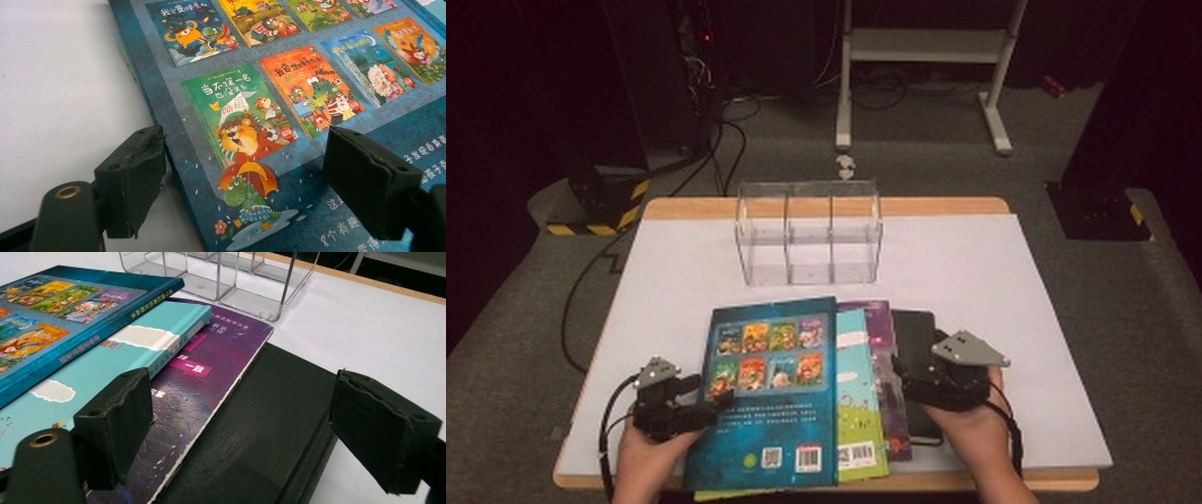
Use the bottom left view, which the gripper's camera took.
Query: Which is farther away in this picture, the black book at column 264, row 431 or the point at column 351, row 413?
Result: It would be the black book at column 264, row 431.
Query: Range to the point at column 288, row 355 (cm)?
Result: The depth is 19 cm.
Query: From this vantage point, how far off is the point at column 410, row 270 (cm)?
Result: Roughly 170 cm from the viewpoint.
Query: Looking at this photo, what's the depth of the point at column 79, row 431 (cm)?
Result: Close to 7 cm.
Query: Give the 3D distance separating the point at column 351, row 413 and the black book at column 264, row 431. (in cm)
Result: approx 7 cm
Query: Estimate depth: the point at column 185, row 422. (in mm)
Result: Estimated at 138 mm.
